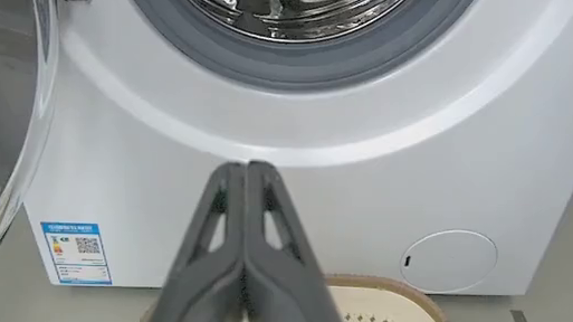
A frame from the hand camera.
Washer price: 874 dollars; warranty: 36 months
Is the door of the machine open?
Yes, it is open.

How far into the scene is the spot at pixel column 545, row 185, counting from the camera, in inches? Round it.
23

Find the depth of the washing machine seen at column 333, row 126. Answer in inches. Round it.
22

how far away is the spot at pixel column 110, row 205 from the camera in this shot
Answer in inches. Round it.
24

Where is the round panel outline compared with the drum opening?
Below it, to the right.

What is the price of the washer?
The washer costs 874 dollars.

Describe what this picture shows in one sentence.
A dark gripper points toward the front of a white washing machine with its door open, with a cream basket with holes on the floor in front of it.

